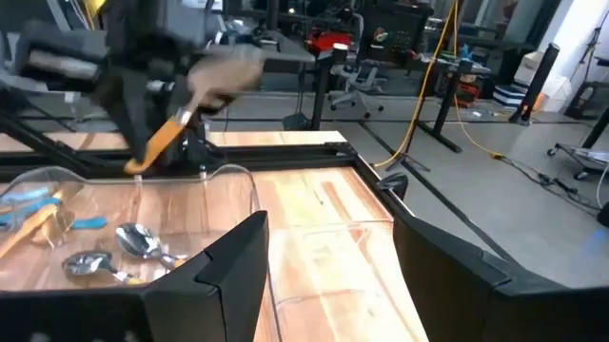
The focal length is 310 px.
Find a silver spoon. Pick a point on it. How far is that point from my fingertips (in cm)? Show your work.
Where the fingertips would meet: at (340, 222), depth ≈ 10.9 cm
Silver spoon: at (138, 238), depth ≈ 39.7 cm
Ahead = object depth − fingertip depth = 39.7 − 10.9 = 28.8 cm
Right of the fingertips ≈ -23.5 cm
Down from the fingertips ≈ 7.1 cm
Total distance = √(ahead² + right² + down²) = √(28.8² + (-23.5)² + 7.1²) = 37.8 cm
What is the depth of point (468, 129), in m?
3.530
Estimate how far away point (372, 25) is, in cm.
200.9
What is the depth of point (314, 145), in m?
0.703
